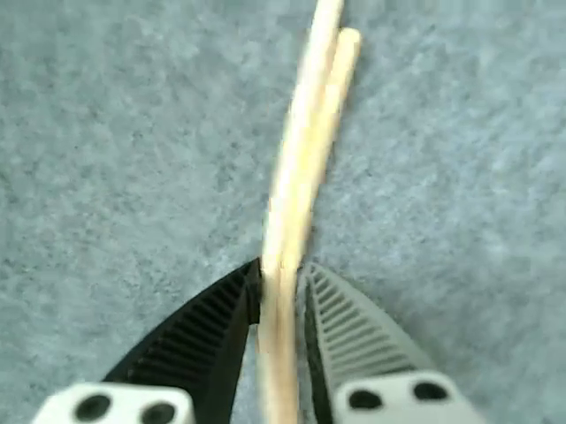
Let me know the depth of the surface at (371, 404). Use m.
About 0.076 meters from the camera.
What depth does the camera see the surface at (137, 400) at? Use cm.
7.2 centimeters.
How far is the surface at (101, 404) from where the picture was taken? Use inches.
The surface at (101, 404) sits about 2.9 inches away.
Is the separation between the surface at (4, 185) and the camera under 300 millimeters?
Yes.
